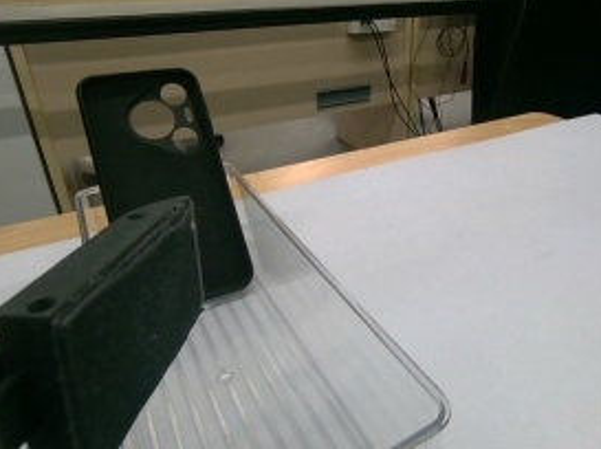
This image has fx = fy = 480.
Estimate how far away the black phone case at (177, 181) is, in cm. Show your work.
Physical size ≈ 7.7 cm
Edge pixels: (105, 199), (222, 170)
Size in the image = √((222 - 105)² + (199 - 170)²) = 121 px
Distance = focal length · physical size / size in the image = 480 · 7.7 / 121 = 30.5 cm
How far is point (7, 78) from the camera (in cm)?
112.9
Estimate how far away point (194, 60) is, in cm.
136.4
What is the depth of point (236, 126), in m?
1.516
